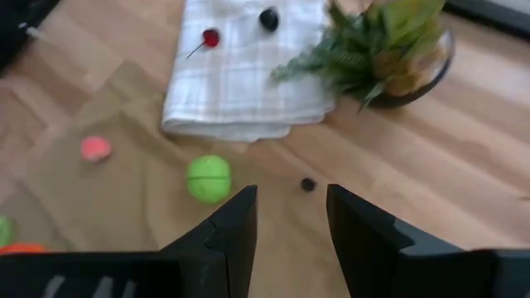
**Which is farther from the fingertips of the gripper in this image, the red berry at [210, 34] or the green ball at [209, 179]? Return JSON.**
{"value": "red berry"}

**Reply with right or left: which side of the green ball at [209, 179] is the small dark ball at [308, 182] on in the image? Return JSON.**
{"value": "right"}

**On screen, relative to the red berry, is the small dark ball at [308, 182] up or down? Return JSON.**
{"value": "down"}

